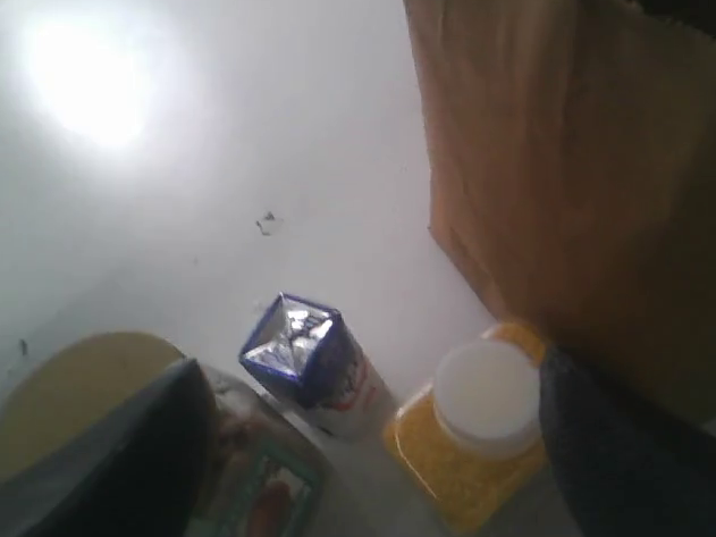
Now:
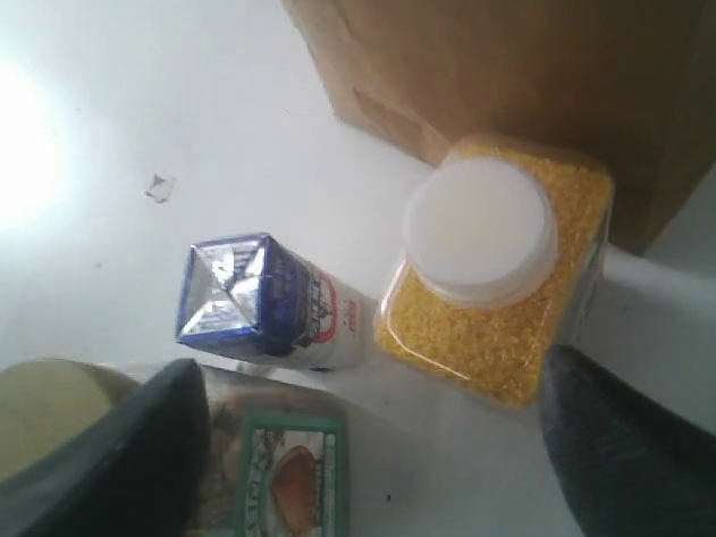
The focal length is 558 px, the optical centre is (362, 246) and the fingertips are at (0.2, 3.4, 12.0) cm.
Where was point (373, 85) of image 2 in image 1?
[466, 235]
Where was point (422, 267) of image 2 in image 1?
[437, 401]
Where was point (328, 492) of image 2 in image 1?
[286, 531]
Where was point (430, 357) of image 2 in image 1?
[416, 468]
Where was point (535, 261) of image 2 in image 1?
[518, 438]
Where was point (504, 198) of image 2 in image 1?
[515, 382]
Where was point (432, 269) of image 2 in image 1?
[445, 409]
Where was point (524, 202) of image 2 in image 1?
[527, 396]
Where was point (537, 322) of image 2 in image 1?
[502, 480]
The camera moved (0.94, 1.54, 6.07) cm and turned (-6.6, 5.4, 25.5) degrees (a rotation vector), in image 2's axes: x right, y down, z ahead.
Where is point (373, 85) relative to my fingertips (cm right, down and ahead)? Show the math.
In image 1: (466, 235)
Lens distortion: small
With the camera's turn undone = (466, 235) rotated by (6.6, -5.4, -25.5) degrees = (386, 140)
Parallax in y = 140 - 85 = 55 px
Pixels from centre = 140 - 246 = -106 px
Depth = (focal length * move down - pixels from centre * move ahead) / parallax = (558 * 1.54 - (-106) * 6.07) / 55 = (859.32 - (-643.42)) / 55 = 1502.74 / 55 = 27.3 cm
Right of the camera = (x - centre x) * depth / focal length = (373 - 362) * 27.3 / 558 = 0.5 cm
Down from the camera = (y - centre y) * depth / focal length = (85 - 246) * 27.3 / 558 = -7.9 cm
From the fingertips = (right, down, depth) - fingertips = (0.5, -7.9, 27.3) - (0.2, 3.4, 12.0) = (0.3, -11.3, 15.3) cm
Between the fingers? no
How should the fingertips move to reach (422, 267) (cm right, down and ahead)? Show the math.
In image 1: (437, 401)
Lens distortion: small
With the camera's turn undone = (437, 401) rotated by (6.6, -5.4, -25.5) degrees = (428, 300)
Parallax in y = 300 - 267 = 33 px
Pixels from centre = 300 - 246 = 54 px
Depth = (focal length * move down - pixels from centre * move ahead) / parallax = (558 * 1.54 - 54 * 6.07) / 33 = (859.32 - 327.78) / 33 = 531.54 / 33 = 16.1 cm
Right of the camera = (x - centre x) * depth / focal length = (422 - 362) * 16.1 / 558 = 1.7 cm
Down from the camera = (y - centre y) * depth / focal length = (267 - 246) * 16.1 / 558 = 0.6 cm
From the fingertips = (right, down, depth) - fingertips = (1.7, 0.6, 16.1) - (0.2, 3.4, 12.0) = (1.5, -2.8, 4.1) cm
Between the fingers? no
